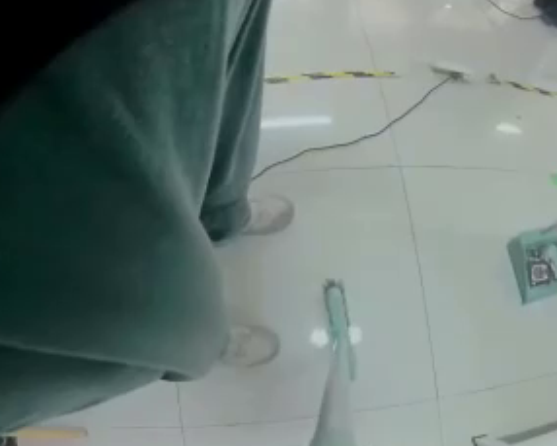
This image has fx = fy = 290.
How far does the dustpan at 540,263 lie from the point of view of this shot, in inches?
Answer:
31.4 in
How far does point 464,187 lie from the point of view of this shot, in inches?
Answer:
38.3 in
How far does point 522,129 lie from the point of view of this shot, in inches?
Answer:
42.4 in
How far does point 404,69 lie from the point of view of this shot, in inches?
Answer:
48.9 in
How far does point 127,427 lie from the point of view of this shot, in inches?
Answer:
30.3 in
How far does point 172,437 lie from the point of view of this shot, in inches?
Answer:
29.2 in
